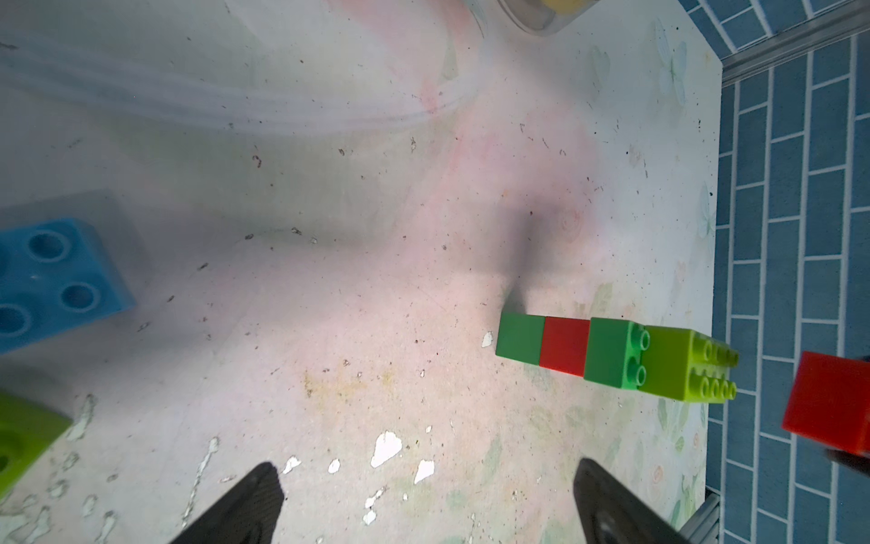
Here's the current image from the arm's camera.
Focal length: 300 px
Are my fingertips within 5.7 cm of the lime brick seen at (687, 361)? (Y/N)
N
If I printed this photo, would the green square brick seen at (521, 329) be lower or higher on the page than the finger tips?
higher
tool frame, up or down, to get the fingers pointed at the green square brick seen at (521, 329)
down
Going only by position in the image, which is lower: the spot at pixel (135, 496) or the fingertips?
the spot at pixel (135, 496)
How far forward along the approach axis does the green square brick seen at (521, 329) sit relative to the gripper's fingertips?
approximately 11.8 cm
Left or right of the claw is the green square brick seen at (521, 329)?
right
